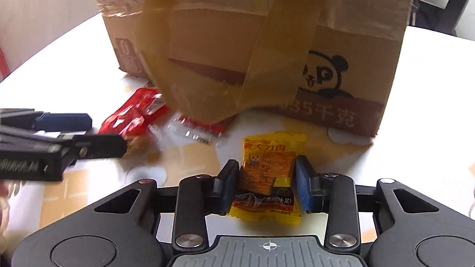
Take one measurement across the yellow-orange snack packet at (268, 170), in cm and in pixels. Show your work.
Actual size ≈ 4.3 cm
Opposite edges: (264, 218), (273, 133)
Size in the image = √((273 - 264)² + (218 - 133)²) = 85 px
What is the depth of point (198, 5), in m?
0.157
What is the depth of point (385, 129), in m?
0.188
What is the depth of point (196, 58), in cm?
18.3
